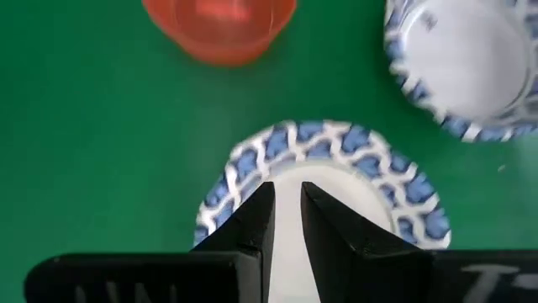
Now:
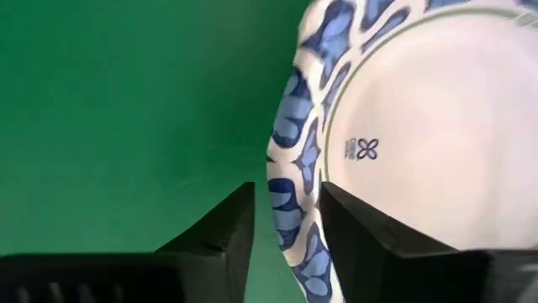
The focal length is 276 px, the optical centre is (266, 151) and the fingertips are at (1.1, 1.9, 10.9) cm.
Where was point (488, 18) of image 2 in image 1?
[341, 171]
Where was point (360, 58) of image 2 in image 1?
[268, 174]
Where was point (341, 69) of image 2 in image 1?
[254, 177]
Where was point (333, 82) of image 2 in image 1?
[247, 183]
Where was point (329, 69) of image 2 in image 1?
[242, 176]
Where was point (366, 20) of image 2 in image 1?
[267, 158]
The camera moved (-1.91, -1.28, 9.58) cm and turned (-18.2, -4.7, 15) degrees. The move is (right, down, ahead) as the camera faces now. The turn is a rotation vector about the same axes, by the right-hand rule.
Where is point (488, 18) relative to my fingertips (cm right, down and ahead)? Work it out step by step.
Match in image 1: (341, 171)
Lens distortion: small
With the camera's turn undone = (341, 171) rotated by (18.2, 4.7, -15) degrees = (360, 57)
Parallax in x = 360 - 488 = -128 px
Pixels from centre = 360 - 266 = 94 px
Depth = (focal length · move right - pixels from centre · move ahead) / parallax = (276 · (-1.91) - 94 · 9.58) / (-128) = (-527.16 - 900.52) / (-128) = -1427.68 / (-128) = 11.2 cm
Right of the camera = (x - centre x) · depth / focal length = (488 - 266) · 11.2 / 276 = 9.0 cm
Down from the camera = (y - centre y) · depth / focal length = (18 - 151) · 11.2 / 276 = -5.4 cm
Offset = (right, down, depth) - fingertips = (9.0, -5.4, 11.2) - (1.1, 1.9, 10.9) = (7.9, -7.3, 0.3) cm
Would the fingertips close on that exact spot? no
